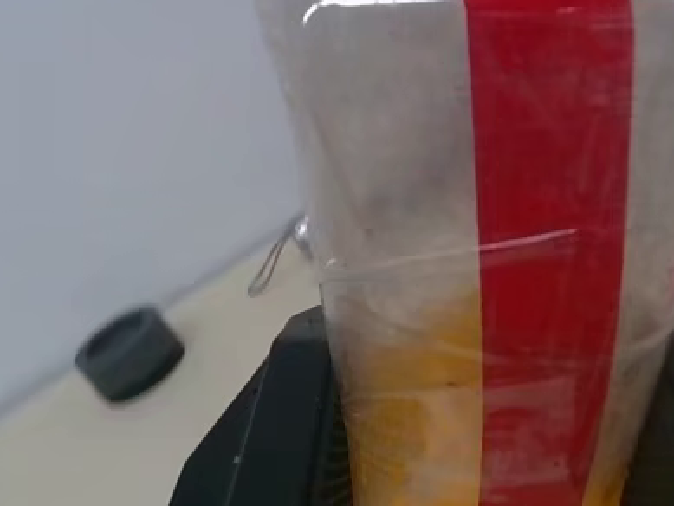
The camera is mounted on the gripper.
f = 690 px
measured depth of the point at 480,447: 6.8 cm
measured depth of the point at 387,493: 7.4 cm
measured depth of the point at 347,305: 6.7 cm
